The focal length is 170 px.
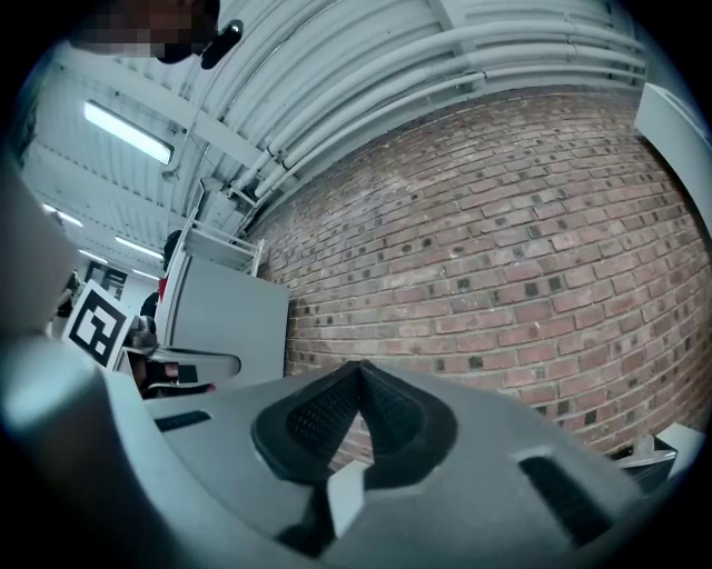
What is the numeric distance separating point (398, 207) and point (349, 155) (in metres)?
0.781

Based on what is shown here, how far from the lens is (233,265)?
1.402 m

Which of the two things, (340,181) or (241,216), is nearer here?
(340,181)

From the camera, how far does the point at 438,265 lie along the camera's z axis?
1.748 ft

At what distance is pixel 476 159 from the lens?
0.535 m

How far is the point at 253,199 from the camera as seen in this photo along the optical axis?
1.517 m

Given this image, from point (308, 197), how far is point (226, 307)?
40.32 inches

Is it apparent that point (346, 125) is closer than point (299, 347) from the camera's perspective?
No

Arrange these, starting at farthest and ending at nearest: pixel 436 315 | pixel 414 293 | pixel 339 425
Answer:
pixel 414 293, pixel 436 315, pixel 339 425

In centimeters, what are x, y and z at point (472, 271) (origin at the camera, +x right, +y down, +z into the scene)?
(35.2, -2.2, 46.5)

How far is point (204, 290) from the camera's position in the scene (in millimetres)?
497

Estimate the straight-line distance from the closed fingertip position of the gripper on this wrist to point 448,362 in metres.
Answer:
0.464

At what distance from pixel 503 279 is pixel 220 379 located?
1023 millimetres

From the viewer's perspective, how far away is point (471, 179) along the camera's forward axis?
1.752 ft

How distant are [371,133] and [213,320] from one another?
4.844 feet

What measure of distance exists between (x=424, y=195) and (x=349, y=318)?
606mm

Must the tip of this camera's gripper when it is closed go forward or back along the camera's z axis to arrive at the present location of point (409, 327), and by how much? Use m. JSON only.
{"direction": "forward", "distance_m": 0.422}

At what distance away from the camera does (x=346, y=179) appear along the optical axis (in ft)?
3.298

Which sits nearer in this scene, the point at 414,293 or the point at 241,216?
the point at 414,293

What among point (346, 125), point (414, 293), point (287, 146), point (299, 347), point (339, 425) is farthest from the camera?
point (287, 146)

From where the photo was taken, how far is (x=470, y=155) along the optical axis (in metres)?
0.558

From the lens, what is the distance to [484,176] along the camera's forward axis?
50.4 cm

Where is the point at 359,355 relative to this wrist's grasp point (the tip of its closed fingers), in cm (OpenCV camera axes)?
(1.0, 23.5, 49.1)

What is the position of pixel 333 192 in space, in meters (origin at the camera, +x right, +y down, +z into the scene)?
(-0.173, -0.575, 1.041)

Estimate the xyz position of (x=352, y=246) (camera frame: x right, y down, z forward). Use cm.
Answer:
(-3.3, -15.5, 78.5)

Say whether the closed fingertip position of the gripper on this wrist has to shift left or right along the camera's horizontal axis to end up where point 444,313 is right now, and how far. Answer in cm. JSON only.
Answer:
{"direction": "right", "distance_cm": 27.0}

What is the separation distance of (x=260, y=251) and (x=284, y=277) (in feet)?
1.347
